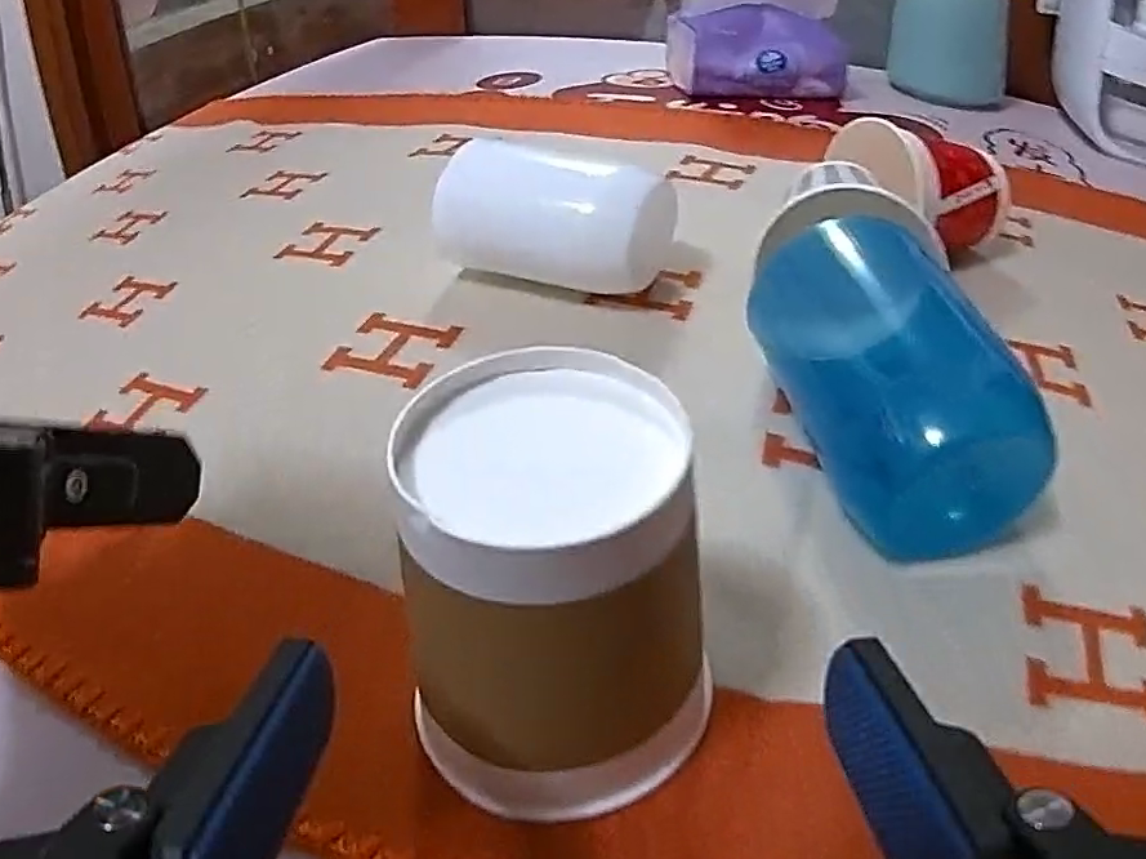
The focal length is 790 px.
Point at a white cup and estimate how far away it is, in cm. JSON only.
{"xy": [544, 214], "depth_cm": 31.2}
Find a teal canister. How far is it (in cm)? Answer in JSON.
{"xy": [945, 52], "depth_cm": 57.4}
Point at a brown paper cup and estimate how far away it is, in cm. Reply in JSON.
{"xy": [544, 464], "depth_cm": 13.4}
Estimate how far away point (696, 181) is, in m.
0.44
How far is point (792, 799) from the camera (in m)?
0.16
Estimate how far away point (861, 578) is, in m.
0.21
